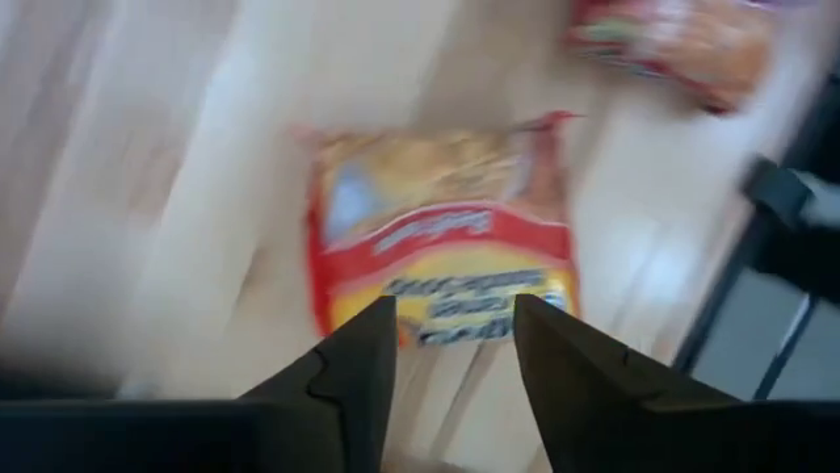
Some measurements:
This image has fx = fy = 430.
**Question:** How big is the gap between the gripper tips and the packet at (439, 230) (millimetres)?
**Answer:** I'd put it at 64 millimetres.

